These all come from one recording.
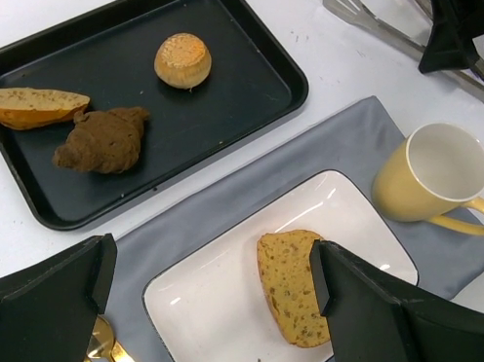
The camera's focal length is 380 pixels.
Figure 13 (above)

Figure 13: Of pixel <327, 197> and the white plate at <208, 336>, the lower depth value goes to the white plate at <208, 336>.
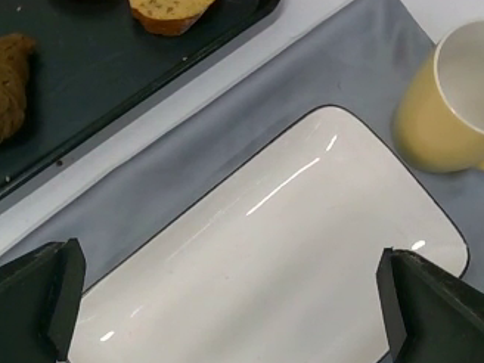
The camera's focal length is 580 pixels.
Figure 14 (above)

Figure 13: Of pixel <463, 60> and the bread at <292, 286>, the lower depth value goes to the bread at <292, 286>.
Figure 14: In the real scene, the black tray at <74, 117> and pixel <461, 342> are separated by 14.1 inches, point to point.
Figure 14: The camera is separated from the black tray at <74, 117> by 16.3 inches.
